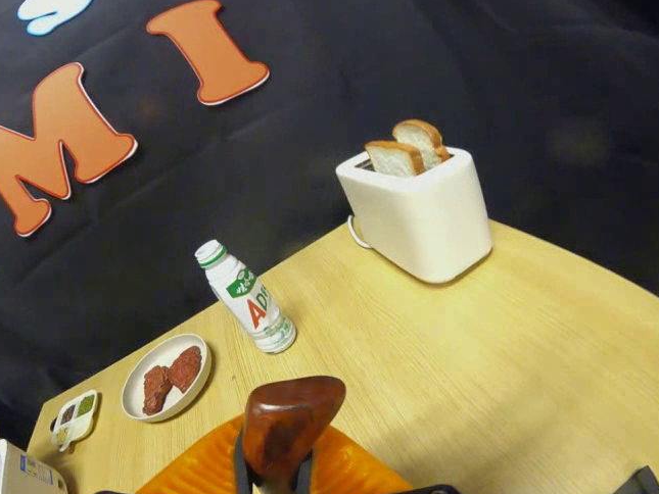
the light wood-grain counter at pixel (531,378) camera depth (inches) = 9.7
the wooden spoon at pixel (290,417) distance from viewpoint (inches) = 3.2
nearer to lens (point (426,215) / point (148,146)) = point (426,215)
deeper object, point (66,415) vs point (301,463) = point (66,415)
